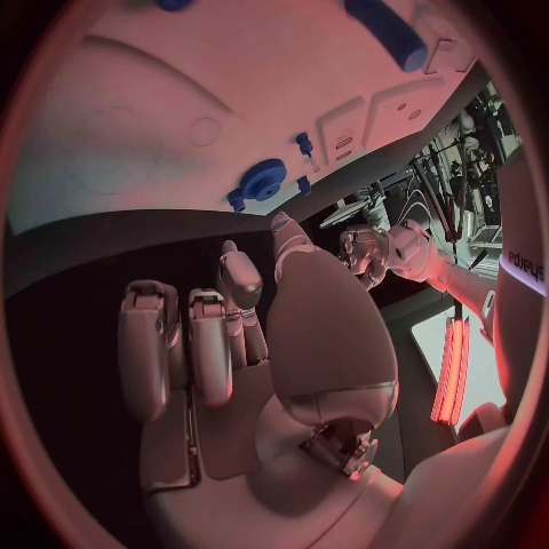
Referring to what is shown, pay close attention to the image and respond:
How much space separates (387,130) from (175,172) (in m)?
0.274

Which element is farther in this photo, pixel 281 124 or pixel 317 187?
pixel 317 187

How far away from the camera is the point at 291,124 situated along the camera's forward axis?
0.371ft

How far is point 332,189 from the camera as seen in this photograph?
386 mm

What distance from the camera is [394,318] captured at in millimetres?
2125

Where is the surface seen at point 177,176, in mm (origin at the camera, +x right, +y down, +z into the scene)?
(-80, -68, 110)

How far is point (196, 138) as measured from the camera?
86mm

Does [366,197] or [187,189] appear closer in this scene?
[187,189]

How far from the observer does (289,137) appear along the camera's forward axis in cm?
13.1

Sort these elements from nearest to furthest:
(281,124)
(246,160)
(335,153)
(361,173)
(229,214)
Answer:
1. (281,124)
2. (246,160)
3. (335,153)
4. (229,214)
5. (361,173)

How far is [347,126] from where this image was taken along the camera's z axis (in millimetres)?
125

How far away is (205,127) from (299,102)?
7.3 cm

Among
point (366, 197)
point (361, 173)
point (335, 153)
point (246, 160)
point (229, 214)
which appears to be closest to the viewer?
point (246, 160)

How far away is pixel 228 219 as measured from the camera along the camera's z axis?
28.4cm

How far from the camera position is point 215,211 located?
0.741ft

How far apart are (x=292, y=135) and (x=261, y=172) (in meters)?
0.045

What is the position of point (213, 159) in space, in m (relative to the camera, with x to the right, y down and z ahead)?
(-0.049, -0.080, 0.115)

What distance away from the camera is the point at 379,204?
1.291 metres

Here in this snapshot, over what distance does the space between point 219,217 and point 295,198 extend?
18.3cm

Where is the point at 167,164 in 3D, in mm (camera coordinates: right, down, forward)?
(-78, -67, 91)

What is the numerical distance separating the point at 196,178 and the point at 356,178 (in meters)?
0.426

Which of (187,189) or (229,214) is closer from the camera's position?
(187,189)

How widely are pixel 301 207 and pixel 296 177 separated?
231mm
